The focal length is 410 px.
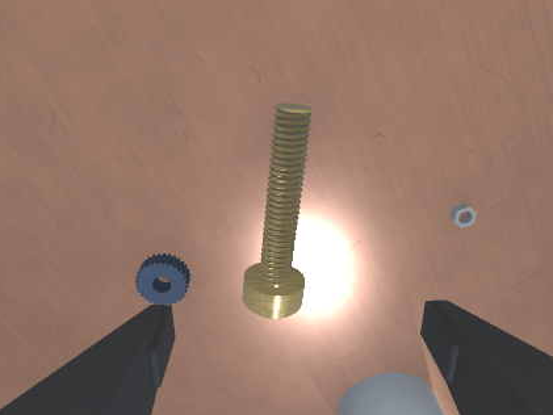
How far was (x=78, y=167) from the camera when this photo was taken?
0.235 metres

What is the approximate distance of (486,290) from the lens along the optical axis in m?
0.285

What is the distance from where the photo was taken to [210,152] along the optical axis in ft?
0.774

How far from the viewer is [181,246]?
260 mm

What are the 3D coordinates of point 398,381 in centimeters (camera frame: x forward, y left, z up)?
(30.4, -9.1, -12.9)

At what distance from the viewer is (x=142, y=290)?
0.258 meters

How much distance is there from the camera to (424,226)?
262mm

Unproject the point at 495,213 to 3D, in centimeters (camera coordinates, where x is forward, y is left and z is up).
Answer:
(26.1, -13.9, -0.4)

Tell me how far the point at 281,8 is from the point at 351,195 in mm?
112

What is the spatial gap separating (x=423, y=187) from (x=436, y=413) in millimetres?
163

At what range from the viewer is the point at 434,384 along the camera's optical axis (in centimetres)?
31.9

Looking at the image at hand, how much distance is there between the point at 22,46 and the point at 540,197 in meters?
0.311

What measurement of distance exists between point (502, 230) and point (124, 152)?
0.241 metres

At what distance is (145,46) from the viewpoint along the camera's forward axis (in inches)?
8.32
